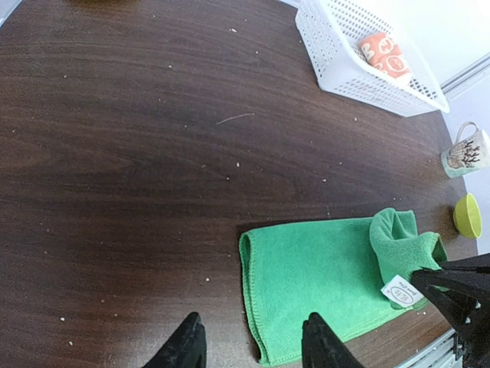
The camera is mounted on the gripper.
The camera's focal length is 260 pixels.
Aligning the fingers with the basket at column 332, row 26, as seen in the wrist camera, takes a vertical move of 6.8 in up.
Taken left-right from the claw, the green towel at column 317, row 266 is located 2.8 in right.
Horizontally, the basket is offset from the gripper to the right.
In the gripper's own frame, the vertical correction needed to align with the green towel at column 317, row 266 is 4.1 in down.
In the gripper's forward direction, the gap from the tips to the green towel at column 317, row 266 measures 6.1 in.
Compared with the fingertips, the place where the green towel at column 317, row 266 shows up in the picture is higher.
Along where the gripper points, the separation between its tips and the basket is 11.7 in.
